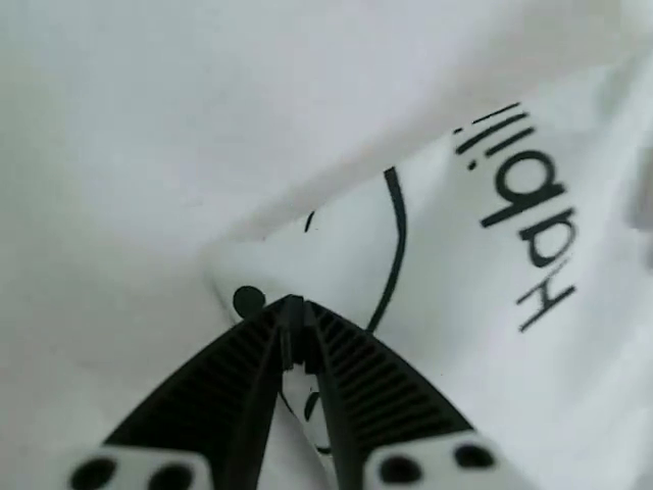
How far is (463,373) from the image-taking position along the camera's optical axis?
0.505 feet

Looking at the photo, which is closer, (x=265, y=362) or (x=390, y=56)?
(x=265, y=362)

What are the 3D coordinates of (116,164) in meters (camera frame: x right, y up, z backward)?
(-0.066, 0.025, -0.145)

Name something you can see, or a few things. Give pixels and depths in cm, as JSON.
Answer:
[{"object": "crumpled white printed shirt", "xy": [480, 379], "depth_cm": 15.4}]

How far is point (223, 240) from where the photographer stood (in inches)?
5.84

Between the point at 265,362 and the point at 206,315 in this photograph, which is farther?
the point at 206,315

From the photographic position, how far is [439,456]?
0.246 feet

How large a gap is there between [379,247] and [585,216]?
0.06m

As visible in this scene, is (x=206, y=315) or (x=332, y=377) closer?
(x=332, y=377)

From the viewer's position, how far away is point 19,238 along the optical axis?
0.494 feet

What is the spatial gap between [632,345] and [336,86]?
0.13m

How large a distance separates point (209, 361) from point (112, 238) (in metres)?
0.07

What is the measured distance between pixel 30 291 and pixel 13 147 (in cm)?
4.7

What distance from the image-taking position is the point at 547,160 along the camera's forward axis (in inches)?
5.51

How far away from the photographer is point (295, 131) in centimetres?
14.1

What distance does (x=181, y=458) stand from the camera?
0.239 ft

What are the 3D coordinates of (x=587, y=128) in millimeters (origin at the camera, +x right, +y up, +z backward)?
(78, 35, -138)

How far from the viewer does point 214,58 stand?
138 mm
